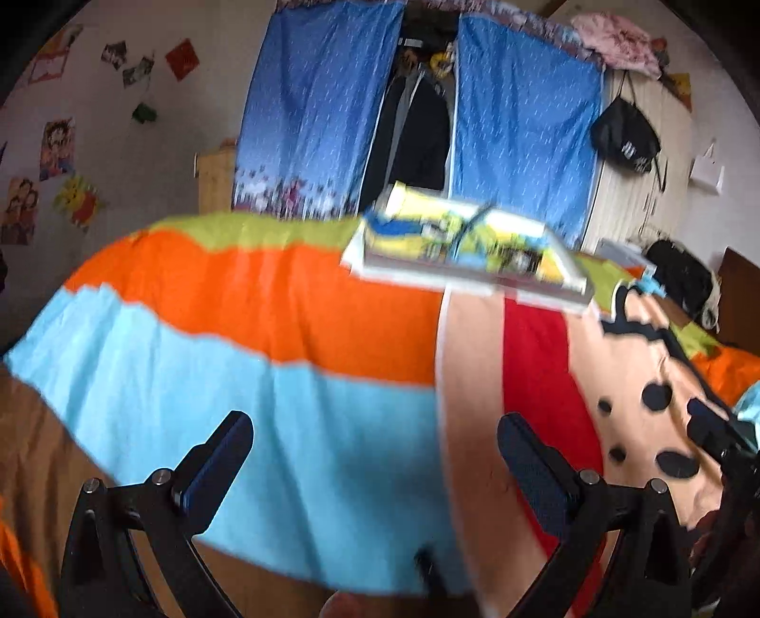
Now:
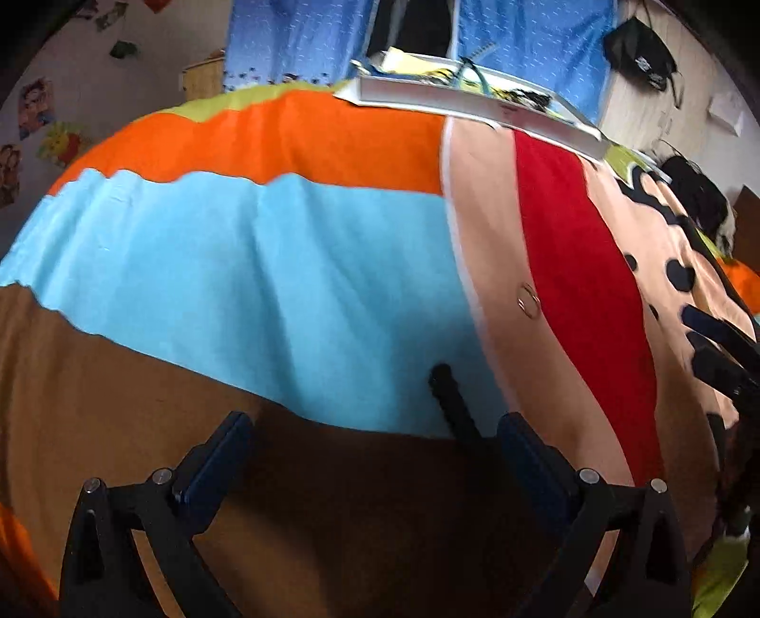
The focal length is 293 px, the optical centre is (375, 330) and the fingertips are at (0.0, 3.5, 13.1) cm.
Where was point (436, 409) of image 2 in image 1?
[418, 576]
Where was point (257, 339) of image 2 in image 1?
[287, 531]
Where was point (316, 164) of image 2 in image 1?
[324, 350]
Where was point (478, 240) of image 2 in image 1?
[462, 434]
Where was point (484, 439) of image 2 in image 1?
[451, 594]
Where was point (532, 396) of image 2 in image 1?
[492, 563]
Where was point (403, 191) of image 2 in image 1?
[400, 385]
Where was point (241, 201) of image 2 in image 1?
[259, 381]
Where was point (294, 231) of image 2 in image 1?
[309, 427]
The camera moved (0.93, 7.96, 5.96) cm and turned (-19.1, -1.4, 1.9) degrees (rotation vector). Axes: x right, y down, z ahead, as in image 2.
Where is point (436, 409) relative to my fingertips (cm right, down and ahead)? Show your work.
Same point in image 1: (418, 576)
Lens distortion: too large to triangulate
Depth by eye ~ 15.0 cm
Right of the camera ~ 3.3 cm
Down from the camera ~ 4.2 cm
From the fingertips = (right, down, depth) - fingertips = (3.3, 4.2, 15.0) - (0.0, 3.5, 13.1) = (3.3, 0.7, 1.9) cm
If I closed now, would that point be between the fingertips? no
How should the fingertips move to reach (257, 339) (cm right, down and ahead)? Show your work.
Same point in image 1: (287, 531)
Lens distortion: too large to triangulate
Depth by eye ~ 15.1 cm
Right of the camera ~ -6.4 cm
Down from the camera ~ 0.5 cm
From the fingertips = (right, down, depth) - fingertips = (-6.4, 0.5, 15.1) - (0.0, 3.5, 13.1) = (-6.4, -3.0, 2.0) cm
If I closed now, would that point be between the fingertips? no
